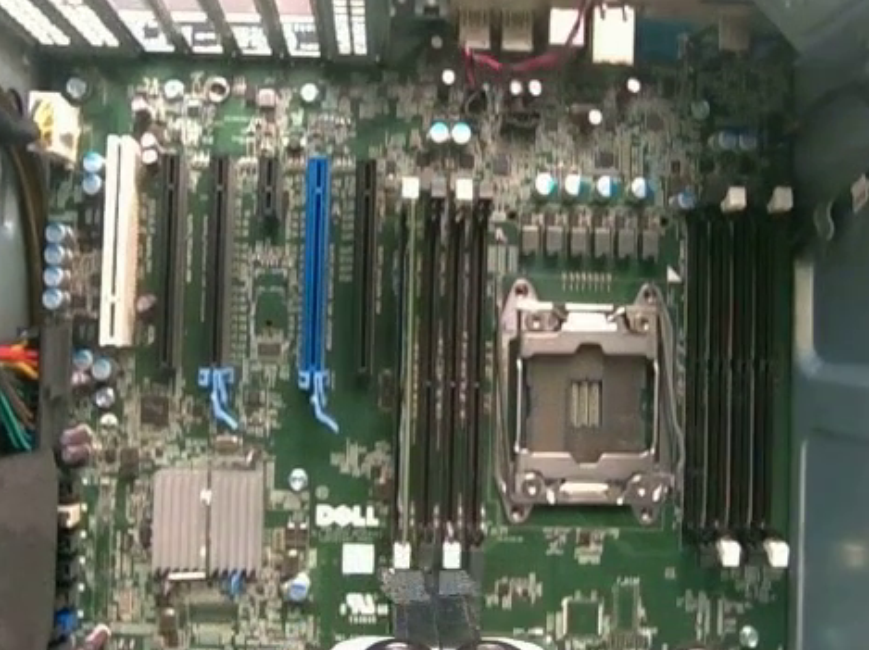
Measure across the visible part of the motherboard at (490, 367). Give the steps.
Physical size ~ 30.3 cm
Edges: (75, 370), (785, 366)
Apparent size = sqrt((785 - 75)**2 + (370 - 366)**2) = 710 px
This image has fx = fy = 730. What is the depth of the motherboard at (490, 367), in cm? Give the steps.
Depth = focal length * physical size / apparent size = 730 * 30.3 / 710 = 31.2 cm
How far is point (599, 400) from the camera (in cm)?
31.2
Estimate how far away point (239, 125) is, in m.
0.314
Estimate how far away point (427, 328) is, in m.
0.311
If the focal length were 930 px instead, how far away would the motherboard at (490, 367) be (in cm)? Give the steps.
Depth = focal length * physical size / apparent size = 930 * 30.3 / 710 = 39.7 cm
